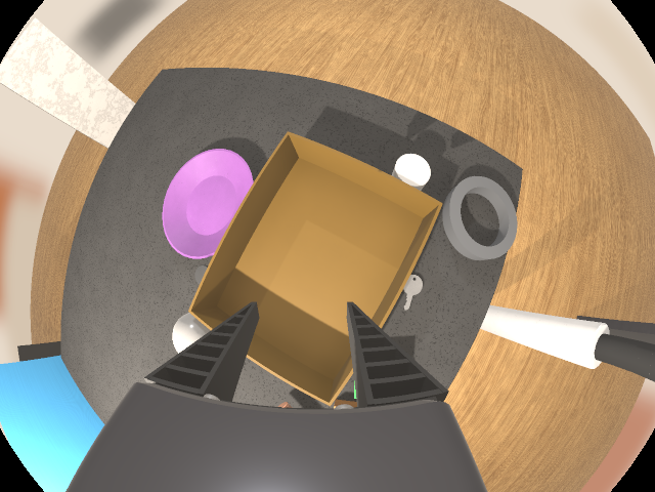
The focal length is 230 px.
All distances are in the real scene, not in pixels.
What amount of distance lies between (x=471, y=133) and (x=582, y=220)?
1101 mm

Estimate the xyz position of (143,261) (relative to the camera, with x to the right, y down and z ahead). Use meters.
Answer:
(-0.310, 0.027, 0.308)

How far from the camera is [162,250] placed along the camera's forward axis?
305mm

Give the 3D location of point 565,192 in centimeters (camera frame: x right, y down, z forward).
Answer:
(165.4, -37.3, 98.2)

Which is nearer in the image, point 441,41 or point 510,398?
point 510,398

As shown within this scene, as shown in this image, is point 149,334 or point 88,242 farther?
point 88,242

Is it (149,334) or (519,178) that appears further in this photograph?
(149,334)

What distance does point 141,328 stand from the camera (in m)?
0.29

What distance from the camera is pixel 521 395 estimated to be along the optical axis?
861 millimetres

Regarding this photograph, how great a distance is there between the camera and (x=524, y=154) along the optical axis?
1.05 m

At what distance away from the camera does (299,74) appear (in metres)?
1.28

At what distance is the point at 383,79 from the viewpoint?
3.964 feet

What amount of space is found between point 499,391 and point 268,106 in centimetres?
161.5

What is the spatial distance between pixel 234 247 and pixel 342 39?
1.92 m

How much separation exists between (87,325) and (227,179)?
50.3cm

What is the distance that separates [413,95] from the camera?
117.1 centimetres

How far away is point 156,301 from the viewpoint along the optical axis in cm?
29.6
